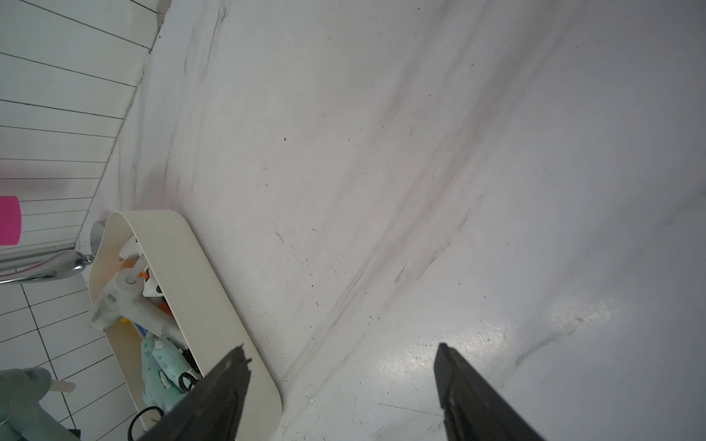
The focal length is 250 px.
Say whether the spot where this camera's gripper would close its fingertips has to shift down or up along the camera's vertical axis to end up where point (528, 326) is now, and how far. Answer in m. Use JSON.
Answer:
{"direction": "down", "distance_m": 0.024}

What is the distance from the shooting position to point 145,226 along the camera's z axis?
33.2 centimetres

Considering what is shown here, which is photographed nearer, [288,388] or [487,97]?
[487,97]

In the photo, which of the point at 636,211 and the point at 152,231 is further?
the point at 152,231

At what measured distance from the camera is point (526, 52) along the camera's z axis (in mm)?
164

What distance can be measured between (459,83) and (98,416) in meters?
0.994

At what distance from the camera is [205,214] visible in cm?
36.0

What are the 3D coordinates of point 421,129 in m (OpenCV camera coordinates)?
(0.063, -0.070, 0.203)

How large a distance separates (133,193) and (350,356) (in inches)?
18.74

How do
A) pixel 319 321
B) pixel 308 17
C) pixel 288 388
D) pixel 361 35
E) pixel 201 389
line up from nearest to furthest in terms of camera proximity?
pixel 201 389 < pixel 361 35 < pixel 308 17 < pixel 319 321 < pixel 288 388

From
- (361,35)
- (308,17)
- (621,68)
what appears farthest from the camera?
(308,17)

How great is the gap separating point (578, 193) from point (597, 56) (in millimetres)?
77

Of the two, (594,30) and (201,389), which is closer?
(201,389)

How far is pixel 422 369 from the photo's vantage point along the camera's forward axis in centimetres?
23.4

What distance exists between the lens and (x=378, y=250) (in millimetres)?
237

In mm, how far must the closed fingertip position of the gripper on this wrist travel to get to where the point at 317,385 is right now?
252

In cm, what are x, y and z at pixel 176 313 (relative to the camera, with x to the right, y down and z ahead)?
(-20.8, 10.8, 30.7)

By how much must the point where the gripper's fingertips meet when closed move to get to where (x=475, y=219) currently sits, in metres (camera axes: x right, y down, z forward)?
(0.103, -0.051, 0.098)

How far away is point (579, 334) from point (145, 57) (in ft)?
2.046

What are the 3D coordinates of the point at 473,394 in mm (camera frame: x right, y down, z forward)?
(39, 49, 74)

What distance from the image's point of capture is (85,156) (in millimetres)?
493

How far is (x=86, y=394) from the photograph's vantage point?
0.620m

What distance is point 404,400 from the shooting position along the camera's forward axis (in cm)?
24.7

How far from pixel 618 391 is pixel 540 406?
1.95 inches

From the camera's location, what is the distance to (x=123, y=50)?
0.373 meters

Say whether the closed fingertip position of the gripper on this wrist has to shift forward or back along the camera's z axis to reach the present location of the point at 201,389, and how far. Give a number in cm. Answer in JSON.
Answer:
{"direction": "back", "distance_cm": 2.5}

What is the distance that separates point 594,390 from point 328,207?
24.5 cm
